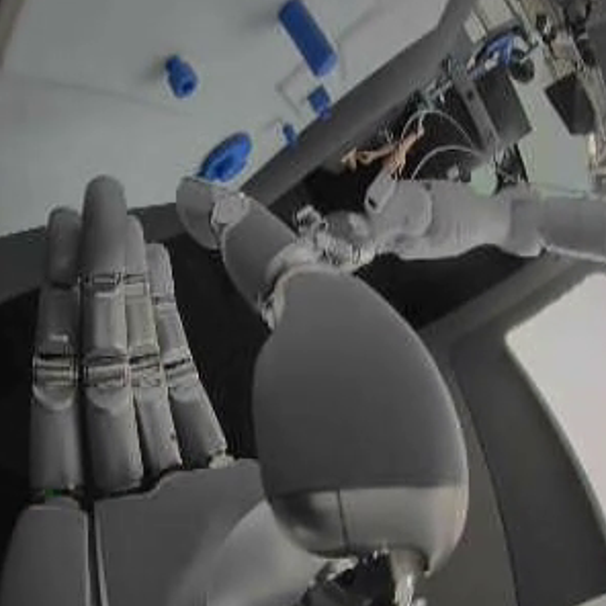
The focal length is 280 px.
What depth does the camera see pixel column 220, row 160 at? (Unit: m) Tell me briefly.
The depth at pixel column 220, row 160 is 0.256 m.
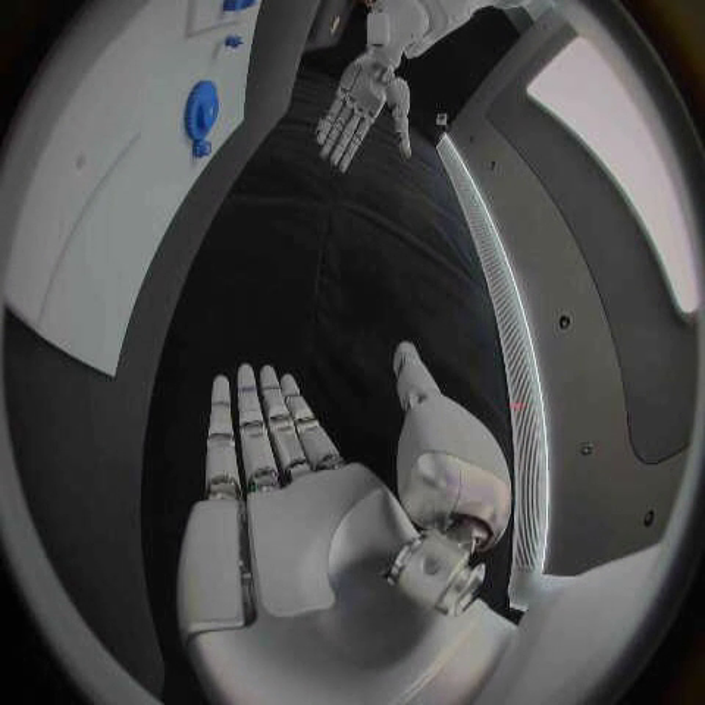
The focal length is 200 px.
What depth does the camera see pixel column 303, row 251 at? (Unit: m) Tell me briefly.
The depth at pixel column 303, row 251 is 0.739 m.
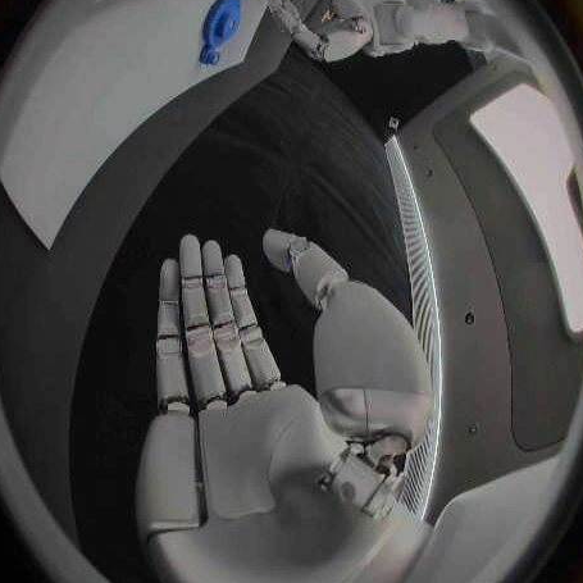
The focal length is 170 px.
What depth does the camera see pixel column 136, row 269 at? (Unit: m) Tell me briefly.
The depth at pixel column 136, row 269 is 0.363 m.
